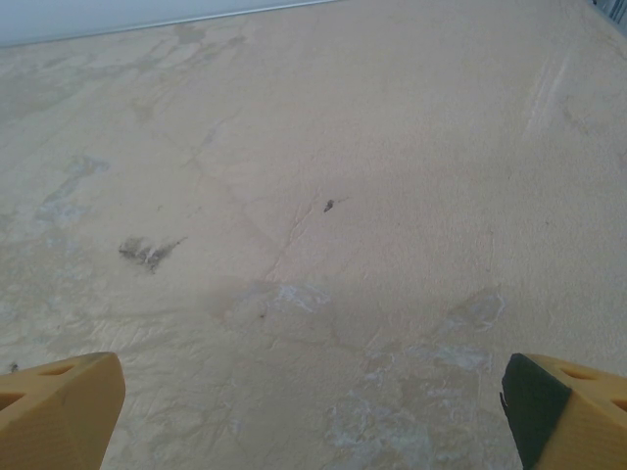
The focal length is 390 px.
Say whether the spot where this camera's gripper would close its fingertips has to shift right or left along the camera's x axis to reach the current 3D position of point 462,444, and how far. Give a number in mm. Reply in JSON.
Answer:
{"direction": "right", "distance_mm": 52}

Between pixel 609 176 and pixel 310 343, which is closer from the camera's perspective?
pixel 310 343

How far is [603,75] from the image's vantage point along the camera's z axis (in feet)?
0.82

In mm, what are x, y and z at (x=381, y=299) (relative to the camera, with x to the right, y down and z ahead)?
(31, 29, 170)

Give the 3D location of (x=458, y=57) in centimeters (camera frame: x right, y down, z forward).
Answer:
(10.8, -12.9, 28.1)

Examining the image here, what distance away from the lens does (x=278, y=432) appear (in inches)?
5.60

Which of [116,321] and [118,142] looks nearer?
[116,321]

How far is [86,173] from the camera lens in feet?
0.81

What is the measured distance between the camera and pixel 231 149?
244mm

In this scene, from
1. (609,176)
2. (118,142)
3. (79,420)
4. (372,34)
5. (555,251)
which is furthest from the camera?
(372,34)

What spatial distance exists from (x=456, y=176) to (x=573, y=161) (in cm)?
6.4

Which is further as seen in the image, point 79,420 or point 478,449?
point 478,449

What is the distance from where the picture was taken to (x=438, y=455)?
13.2 cm

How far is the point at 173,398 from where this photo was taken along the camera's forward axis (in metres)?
0.15

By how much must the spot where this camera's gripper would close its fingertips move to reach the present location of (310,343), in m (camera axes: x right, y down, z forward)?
(-0.001, 0.012, 0.068)

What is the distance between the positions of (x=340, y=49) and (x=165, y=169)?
16.9cm

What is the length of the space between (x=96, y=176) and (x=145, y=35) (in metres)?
0.19

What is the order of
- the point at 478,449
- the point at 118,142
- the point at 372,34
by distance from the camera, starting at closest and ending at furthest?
the point at 478,449 → the point at 118,142 → the point at 372,34

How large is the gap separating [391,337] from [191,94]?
0.760 ft

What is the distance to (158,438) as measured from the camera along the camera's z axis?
0.14 metres

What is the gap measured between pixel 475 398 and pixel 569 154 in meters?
0.15

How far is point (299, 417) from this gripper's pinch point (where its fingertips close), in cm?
6.2

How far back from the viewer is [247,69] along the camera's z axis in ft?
0.99

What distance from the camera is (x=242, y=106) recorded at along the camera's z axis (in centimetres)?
27.2

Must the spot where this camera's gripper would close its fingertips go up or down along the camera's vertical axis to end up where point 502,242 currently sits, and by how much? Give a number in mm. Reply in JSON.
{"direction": "up", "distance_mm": 29}

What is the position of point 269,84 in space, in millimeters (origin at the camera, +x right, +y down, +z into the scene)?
(-31, -110, 285)

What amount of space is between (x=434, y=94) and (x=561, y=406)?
0.23 metres
